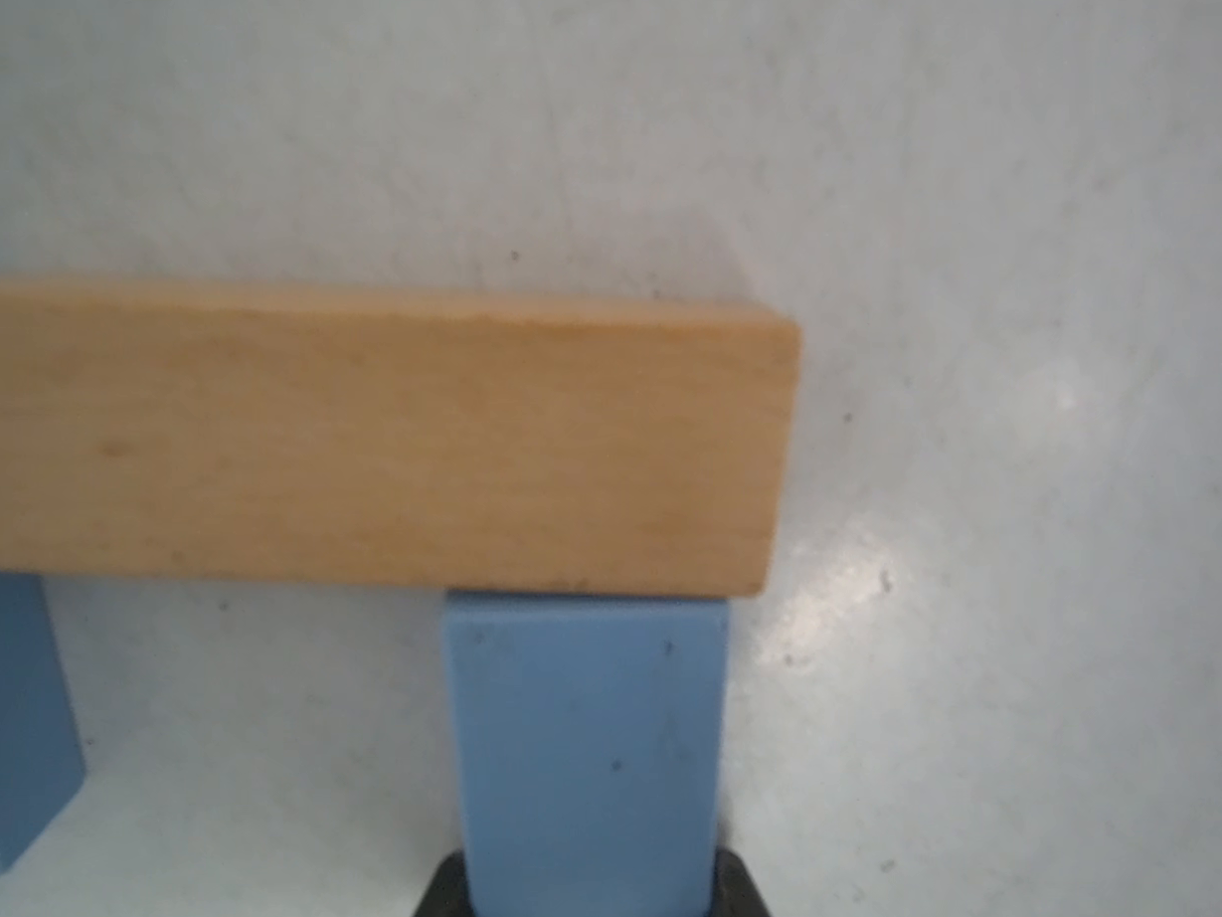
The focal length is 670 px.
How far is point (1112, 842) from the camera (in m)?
0.097
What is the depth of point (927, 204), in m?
0.066
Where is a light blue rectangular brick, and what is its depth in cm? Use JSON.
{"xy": [588, 681], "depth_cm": 6.7}
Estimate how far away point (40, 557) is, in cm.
6.4
